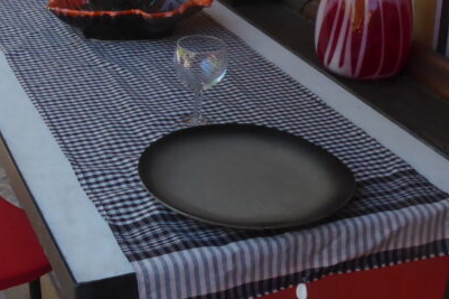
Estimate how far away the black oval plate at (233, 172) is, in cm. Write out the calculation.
Edge pixels: (139, 177), (354, 177)
True size ≈ 32.0 cm
Apparent size = 354 − 139 = 215 px
Focal length ≈ 850 px
Depth = focal length × true size / apparent size = 850 × 32.0 / 215 = 126.5 cm
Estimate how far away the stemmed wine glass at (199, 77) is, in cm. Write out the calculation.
Edge pixels: (186, 35), (204, 123)
True size ≈ 15.4 cm
Apparent size = √((204 − 186)² + (123 − 35)²) = 90 px
Depth = focal length × true size / apparent size = 850 × 15.4 / 90 = 145.4 cm
